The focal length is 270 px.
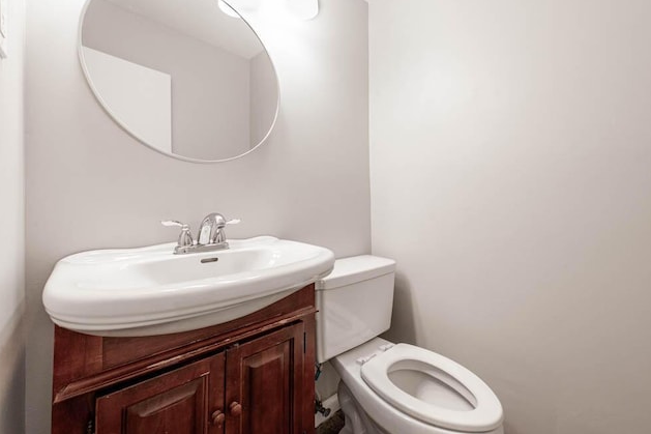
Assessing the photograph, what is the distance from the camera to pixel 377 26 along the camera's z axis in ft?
4.71

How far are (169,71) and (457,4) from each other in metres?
1.18

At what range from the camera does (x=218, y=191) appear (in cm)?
95

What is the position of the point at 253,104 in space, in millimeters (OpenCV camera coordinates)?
(-282, -440, 1049)

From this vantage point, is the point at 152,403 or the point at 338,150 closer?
the point at 152,403

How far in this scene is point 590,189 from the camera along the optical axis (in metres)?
0.86

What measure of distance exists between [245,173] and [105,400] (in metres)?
0.74

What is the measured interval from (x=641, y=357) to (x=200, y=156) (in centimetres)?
150

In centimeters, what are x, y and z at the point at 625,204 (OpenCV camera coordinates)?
(91, -4, 81)

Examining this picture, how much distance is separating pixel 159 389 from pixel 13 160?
0.57m

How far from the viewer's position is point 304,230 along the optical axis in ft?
3.88

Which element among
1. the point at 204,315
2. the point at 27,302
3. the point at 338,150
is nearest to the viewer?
the point at 204,315

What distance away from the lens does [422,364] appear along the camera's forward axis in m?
1.02

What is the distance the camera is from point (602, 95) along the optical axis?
84 cm

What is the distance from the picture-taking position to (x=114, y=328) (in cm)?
41

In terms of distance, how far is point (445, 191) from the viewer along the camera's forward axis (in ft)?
3.88

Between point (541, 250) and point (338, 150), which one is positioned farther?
point (338, 150)

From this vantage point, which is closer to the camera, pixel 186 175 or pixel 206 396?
pixel 206 396

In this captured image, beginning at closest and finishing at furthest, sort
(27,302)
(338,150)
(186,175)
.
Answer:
(27,302) → (186,175) → (338,150)

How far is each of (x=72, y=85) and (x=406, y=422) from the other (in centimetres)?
129

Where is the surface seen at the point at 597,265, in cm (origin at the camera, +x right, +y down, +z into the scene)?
(87, 16, 85)

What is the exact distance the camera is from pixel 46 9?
695 mm

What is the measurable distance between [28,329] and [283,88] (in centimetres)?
108
